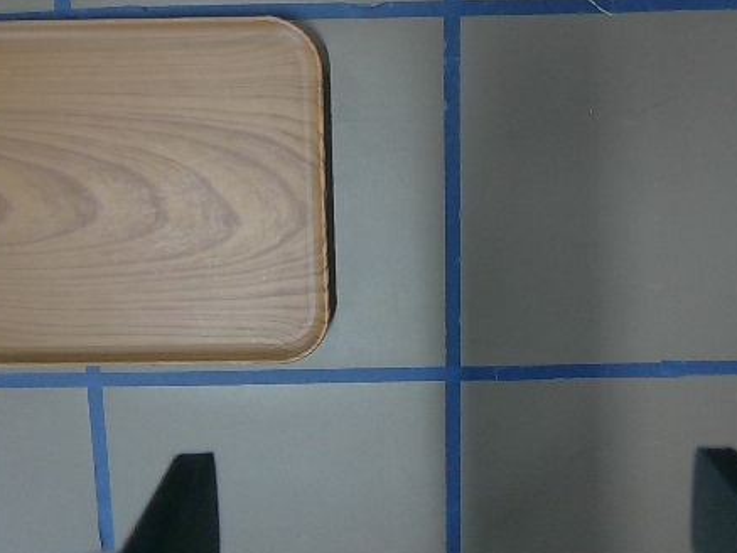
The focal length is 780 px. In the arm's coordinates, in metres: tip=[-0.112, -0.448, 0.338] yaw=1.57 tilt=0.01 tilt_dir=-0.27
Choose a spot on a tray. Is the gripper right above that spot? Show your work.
Tray: at (78, 191)
Spot straight below the gripper: (413, 214)
Error right in the picture ≈ -0.217 m
Error up in the picture ≈ 0.020 m
Picture right, in the arm's axes = (cos(yaw), sin(yaw)) = (cos(1.57), sin(1.57)) = (0.001, 1.000)
Picture up, in the arm's axes = (-sin(yaw), cos(yaw)) = (-1.000, 0.001)
Move = error right * picture right + error up * picture up = -0.217 * (0.001, 1.000) + 0.020 * (-1.000, 0.001) = (-0.020, -0.217) m
Target = tip + move = (-0.112, -0.448) + (-0.020, -0.217) = (-0.132, -0.665) m
Length of the move = sqrt((-0.020)^2 + (-0.217)^2) = 0.218 m
Lined up (within 0.02 m)? 0.218 >= 0.02, so no
